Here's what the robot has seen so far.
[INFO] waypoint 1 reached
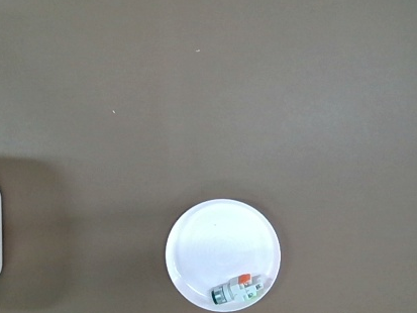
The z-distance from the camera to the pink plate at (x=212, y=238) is 0.63 m.
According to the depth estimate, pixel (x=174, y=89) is 0.64 m from the camera.
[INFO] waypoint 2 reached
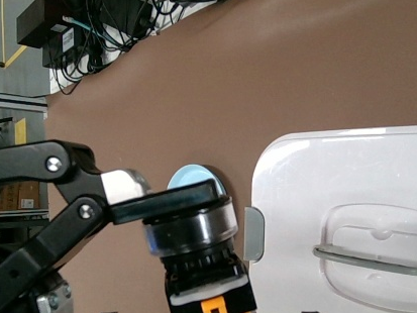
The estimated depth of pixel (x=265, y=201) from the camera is 0.44 m.
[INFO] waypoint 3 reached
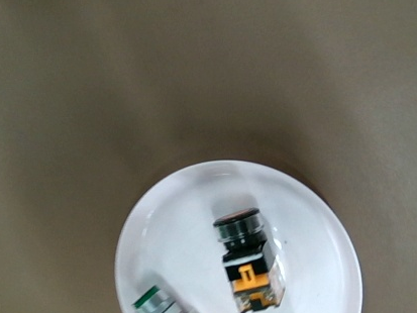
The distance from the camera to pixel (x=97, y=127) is 0.32 m.
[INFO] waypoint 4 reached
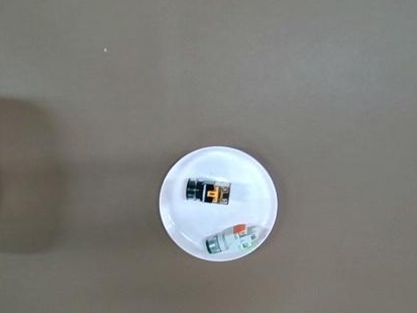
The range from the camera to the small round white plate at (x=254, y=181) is 0.61 m.
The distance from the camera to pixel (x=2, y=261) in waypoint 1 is 0.67 m.
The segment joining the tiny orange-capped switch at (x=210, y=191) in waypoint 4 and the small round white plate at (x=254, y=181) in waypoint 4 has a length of 0.07 m.
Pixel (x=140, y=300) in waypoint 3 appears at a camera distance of 0.29 m.
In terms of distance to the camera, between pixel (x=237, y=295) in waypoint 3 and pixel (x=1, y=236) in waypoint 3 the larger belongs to pixel (x=1, y=236) in waypoint 3.
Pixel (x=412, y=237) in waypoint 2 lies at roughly 0.32 m from the camera.
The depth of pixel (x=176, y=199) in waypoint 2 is 0.14 m.
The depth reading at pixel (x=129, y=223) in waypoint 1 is 0.65 m.
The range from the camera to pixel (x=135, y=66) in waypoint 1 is 0.65 m.
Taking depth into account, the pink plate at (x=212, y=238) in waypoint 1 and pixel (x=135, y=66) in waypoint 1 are 0.30 m apart.
